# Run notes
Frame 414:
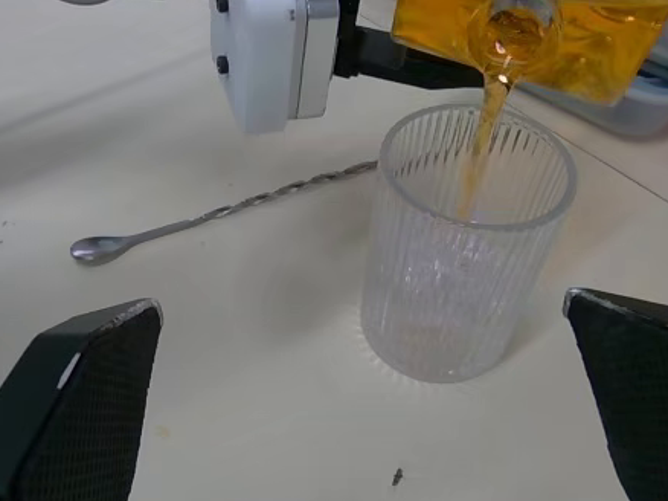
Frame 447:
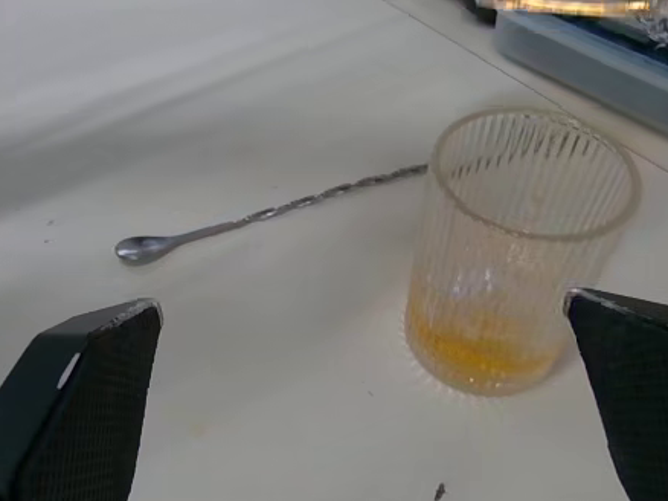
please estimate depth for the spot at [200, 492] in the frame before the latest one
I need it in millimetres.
214
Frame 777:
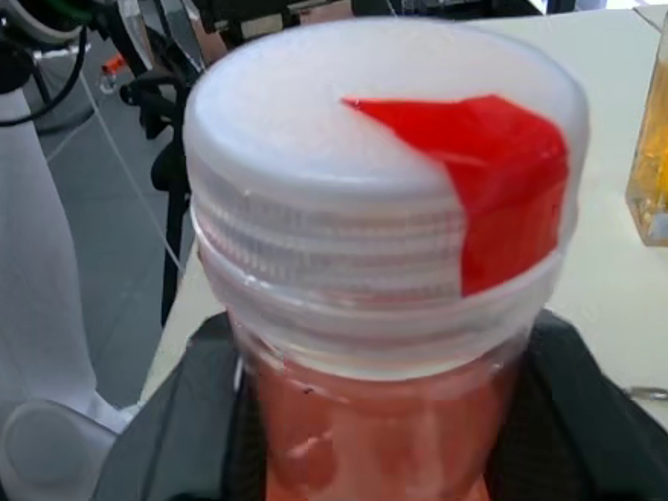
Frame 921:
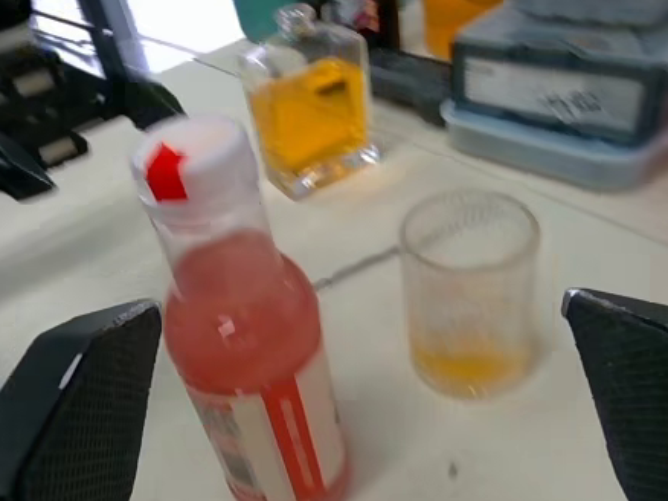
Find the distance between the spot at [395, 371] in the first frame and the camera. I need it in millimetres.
259
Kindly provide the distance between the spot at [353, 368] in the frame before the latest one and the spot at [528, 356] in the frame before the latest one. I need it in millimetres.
23
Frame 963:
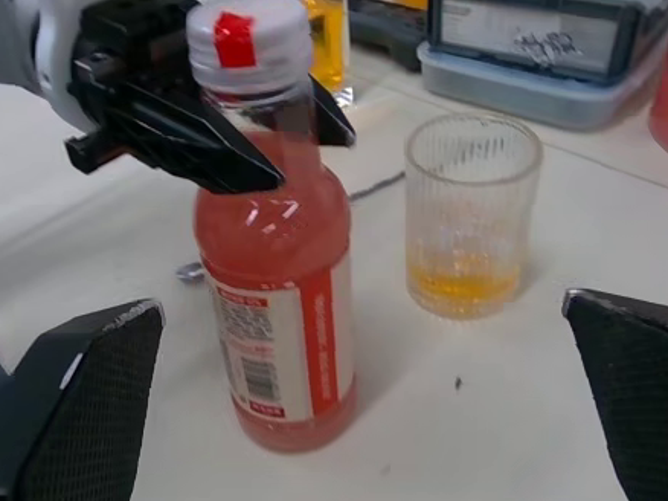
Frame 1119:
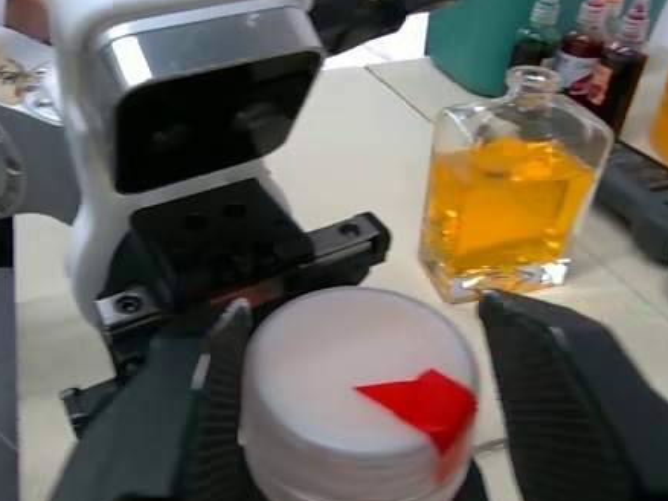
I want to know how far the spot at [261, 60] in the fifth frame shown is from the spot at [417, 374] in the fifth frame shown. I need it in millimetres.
195
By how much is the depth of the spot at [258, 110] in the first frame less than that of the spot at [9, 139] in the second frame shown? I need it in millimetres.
167
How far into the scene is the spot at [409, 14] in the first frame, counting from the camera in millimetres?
191
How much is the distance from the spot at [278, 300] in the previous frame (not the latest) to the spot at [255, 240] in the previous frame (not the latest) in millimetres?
26
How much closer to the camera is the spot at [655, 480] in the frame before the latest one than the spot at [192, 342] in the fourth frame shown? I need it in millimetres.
139
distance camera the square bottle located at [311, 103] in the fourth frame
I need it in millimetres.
478
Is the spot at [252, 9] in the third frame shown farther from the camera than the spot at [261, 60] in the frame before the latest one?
yes
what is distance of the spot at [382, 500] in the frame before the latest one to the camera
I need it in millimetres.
262
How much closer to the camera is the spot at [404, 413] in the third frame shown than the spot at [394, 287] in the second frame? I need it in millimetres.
221
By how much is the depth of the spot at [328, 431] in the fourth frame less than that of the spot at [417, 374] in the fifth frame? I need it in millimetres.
53
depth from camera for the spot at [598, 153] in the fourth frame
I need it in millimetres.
442
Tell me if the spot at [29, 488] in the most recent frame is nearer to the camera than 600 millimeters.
yes
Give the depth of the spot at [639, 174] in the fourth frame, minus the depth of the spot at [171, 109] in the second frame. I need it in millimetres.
72
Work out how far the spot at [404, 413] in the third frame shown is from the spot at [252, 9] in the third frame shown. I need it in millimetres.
186
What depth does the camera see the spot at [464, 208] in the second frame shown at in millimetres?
192
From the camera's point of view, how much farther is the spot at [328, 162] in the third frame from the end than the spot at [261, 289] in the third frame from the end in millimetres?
297
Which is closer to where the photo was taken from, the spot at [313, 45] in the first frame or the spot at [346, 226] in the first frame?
spot at [313, 45] in the first frame
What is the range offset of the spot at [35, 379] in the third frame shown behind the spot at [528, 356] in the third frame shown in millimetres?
786
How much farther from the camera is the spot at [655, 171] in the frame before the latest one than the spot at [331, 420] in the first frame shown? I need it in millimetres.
194
